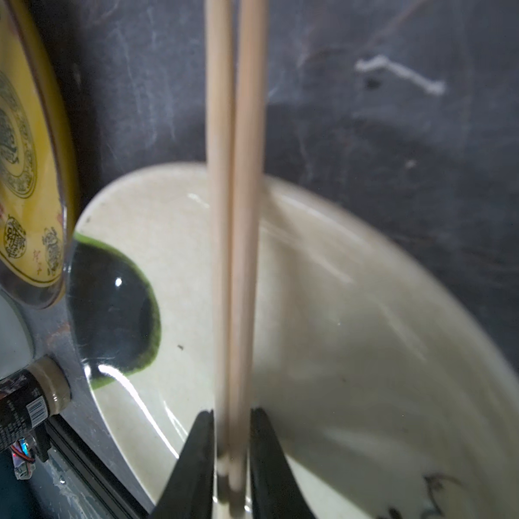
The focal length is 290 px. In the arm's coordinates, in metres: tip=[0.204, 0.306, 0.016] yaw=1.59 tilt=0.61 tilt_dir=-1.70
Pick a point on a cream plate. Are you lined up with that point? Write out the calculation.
Cream plate: at (386, 359)
Where the gripper would land if lowered vertically: (247, 404)
Error right in the picture ≈ 0.038 m
Error up in the picture ≈ 0.041 m
Picture right, in the arm's axes = (cos(yaw), sin(yaw)) = (cos(1.59), sin(1.59)) = (-0.019, 1.000)
Picture up, in the arm's axes = (-sin(yaw), cos(yaw)) = (-1.000, -0.019)
Move = error right × picture right + error up × picture up = 0.038 × (-0.019, 1.000) + 0.041 × (-1.000, -0.019) = (-0.042, 0.037) m
Target = tip + move = (0.204, 0.306) + (-0.042, 0.037) = (0.162, 0.343) m
Length of the move = √((-0.042)² + 0.037²) = 0.056 m
Lined up (within 0.02 m)? 0.056 ≥ 0.02, so no
